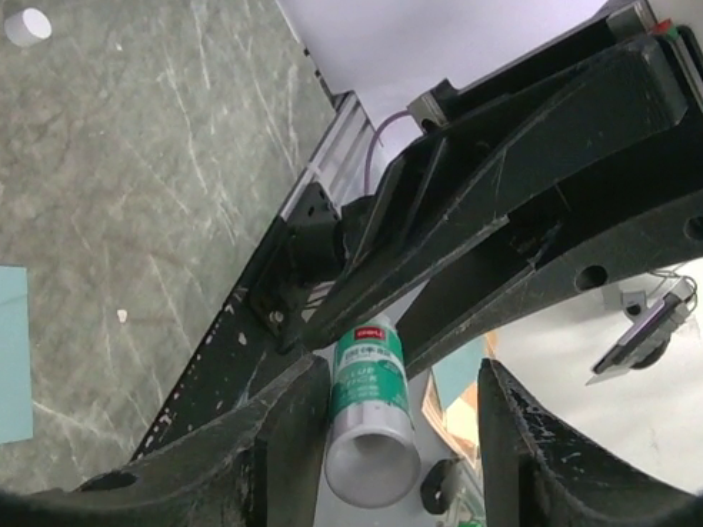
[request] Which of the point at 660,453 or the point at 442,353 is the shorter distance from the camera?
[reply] point at 442,353
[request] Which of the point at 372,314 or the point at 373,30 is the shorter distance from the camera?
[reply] point at 372,314
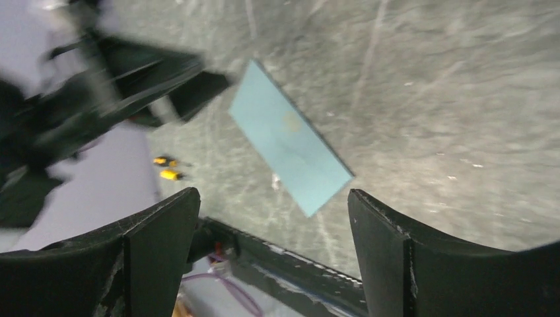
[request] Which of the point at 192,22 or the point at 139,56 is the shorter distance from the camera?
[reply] point at 139,56
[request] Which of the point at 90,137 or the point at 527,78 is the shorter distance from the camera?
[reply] point at 527,78
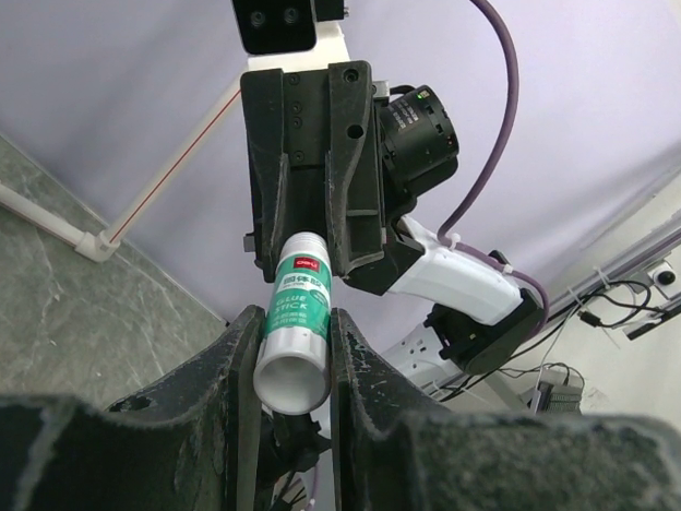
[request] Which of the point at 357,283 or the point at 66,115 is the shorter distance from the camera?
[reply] point at 357,283
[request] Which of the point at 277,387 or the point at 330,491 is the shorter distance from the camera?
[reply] point at 277,387
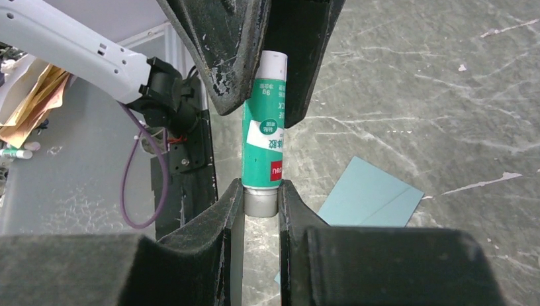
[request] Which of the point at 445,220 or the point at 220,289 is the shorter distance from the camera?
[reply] point at 220,289
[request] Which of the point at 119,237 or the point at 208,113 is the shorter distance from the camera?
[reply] point at 119,237
